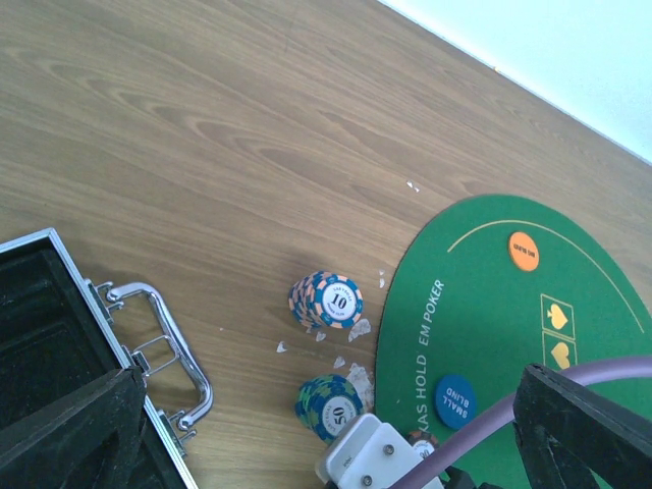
distance camera the point at <260, 74>
a: 58.0 cm b: 39.6 cm
Answer:
b
distance camera the point at <278, 316>
a: 32.7 cm b: 17.1 cm
Answer:
a
Would you say the point at <183, 384> sits under 60 cm away from the camera?
a: No b: Yes
Answer:
b
